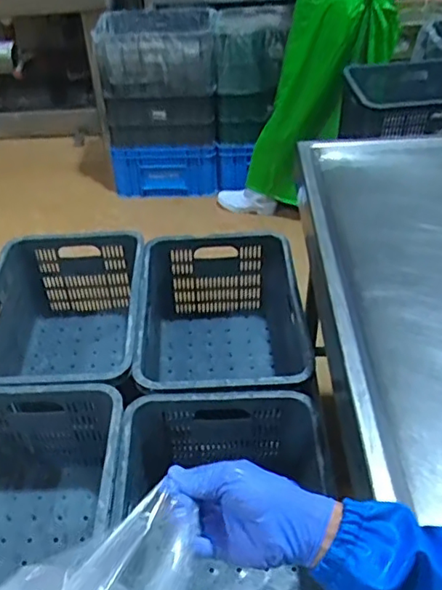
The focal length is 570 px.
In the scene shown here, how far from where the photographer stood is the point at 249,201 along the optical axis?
2.96 metres

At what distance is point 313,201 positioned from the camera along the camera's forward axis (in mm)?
1250

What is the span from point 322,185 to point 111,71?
174.1 centimetres

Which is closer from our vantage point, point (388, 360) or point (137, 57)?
point (388, 360)

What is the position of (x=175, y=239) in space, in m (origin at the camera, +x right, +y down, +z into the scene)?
(-0.117, -0.137, 1.500)

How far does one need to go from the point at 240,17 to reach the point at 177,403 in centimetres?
212.4

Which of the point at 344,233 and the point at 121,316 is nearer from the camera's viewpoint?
the point at 344,233

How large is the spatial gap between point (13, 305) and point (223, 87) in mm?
1662

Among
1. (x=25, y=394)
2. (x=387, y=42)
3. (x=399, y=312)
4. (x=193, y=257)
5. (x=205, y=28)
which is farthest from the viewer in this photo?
(x=205, y=28)

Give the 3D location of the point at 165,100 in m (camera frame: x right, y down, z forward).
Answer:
(-0.264, -0.894, 2.829)

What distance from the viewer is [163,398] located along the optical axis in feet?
3.55

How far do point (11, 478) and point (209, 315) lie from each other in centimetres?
71.0

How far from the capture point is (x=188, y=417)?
1.13 meters

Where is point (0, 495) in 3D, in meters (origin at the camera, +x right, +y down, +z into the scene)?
(-0.464, 0.419, 1.149)

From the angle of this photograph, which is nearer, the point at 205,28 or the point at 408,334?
the point at 408,334

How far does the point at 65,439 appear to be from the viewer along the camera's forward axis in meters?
1.16

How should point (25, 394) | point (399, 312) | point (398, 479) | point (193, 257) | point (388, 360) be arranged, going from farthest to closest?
point (193, 257) > point (25, 394) > point (399, 312) > point (388, 360) > point (398, 479)

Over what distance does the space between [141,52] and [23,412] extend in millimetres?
2049

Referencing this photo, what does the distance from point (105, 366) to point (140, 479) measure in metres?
0.48

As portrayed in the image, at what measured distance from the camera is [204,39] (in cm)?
263.2

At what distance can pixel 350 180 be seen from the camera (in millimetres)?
1337

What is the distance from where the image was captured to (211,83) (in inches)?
108.06

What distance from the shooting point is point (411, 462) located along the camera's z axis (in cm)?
74.0
